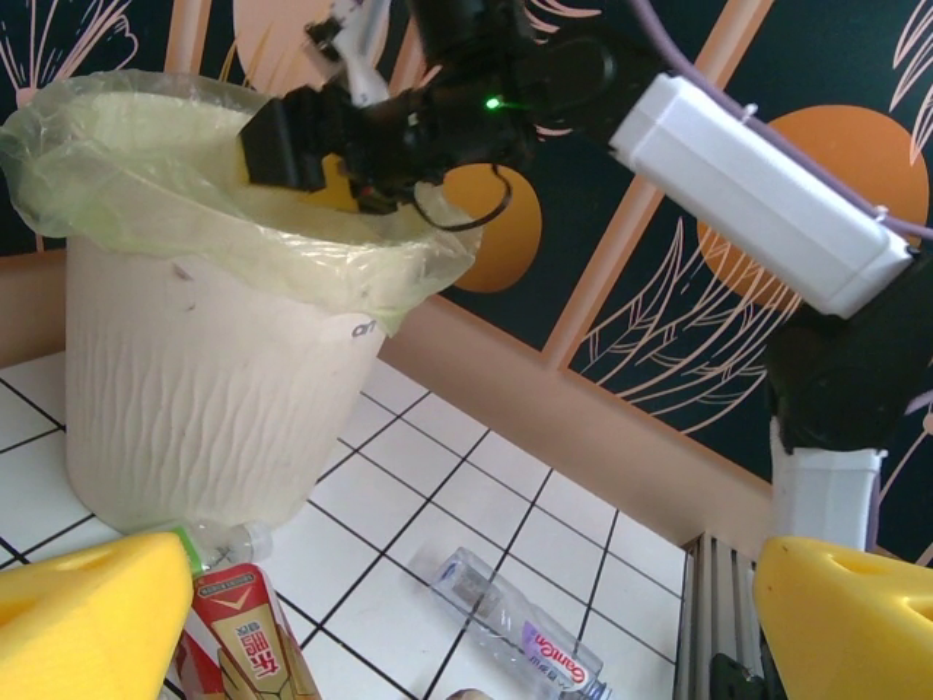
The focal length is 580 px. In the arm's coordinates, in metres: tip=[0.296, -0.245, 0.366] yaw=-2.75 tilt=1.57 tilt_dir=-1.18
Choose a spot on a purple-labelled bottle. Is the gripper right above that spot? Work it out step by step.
Purple-labelled bottle: at (525, 627)
Spot straight below the gripper: below the image
Error right in the image ≈ 0.173 m
Error up in the image ≈ 0.260 m
Image right, in the arm's axes = (cos(yaw), sin(yaw)) = (cos(-2.75), sin(-2.75)) = (-0.924, -0.382)
Image up, in the arm's axes = (-sin(yaw), cos(yaw)) = (0.382, -0.924)
Move = error right × image right + error up × image up = 0.173 × (-0.924, -0.382) + 0.260 × (0.382, -0.924) = (-0.061, -0.306) m
Goal = tip + move = (0.296, -0.245) + (-0.061, -0.306) = (0.235, -0.551) m
Distance to move = √((-0.061)² + (-0.306)²) = 0.312 m
Lined up (within 0.02 m)? 0.312 ≥ 0.02, so no
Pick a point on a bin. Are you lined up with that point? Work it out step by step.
Bin: at (190, 365)
Spot straight below the gripper: below the image
Error right in the image ≈ -0.131 m
Error up in the image ≈ 0.263 m
Image right, in the arm's axes = (cos(yaw), sin(yaw)) = (cos(-2.75), sin(-2.75)) = (-0.924, -0.382)
Image up, in the arm's axes = (-sin(yaw), cos(yaw)) = (0.382, -0.924)
Move = error right × image right + error up × image up = -0.131 × (-0.924, -0.382) + 0.263 × (0.382, -0.924) = (0.222, -0.193) m
Goal = tip + move = (0.296, -0.245) + (0.222, -0.193) = (0.518, -0.438) m
Distance to move = √(0.222² + (-0.193)²) = 0.294 m
Lined up (within 0.02 m)? 0.294 ≥ 0.02, so no
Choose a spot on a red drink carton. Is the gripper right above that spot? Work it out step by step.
Red drink carton: at (242, 627)
Spot straight below the gripper: below the image
Error right in the image ≈ -0.042 m
Error up in the image ≈ 0.184 m
Image right, in the arm's axes = (cos(yaw), sin(yaw)) = (cos(-2.75), sin(-2.75)) = (-0.924, -0.382)
Image up, in the arm's axes = (-sin(yaw), cos(yaw)) = (0.382, -0.924)
Move = error right × image right + error up × image up = -0.042 × (-0.924, -0.382) + 0.184 × (0.382, -0.924) = (0.109, -0.154) m
Goal = tip + move = (0.296, -0.245) + (0.109, -0.154) = (0.405, -0.399) m
Distance to move = √(0.109² + (-0.154)²) = 0.189 m
Lined up (within 0.02 m)? 0.189 ≥ 0.02, so no
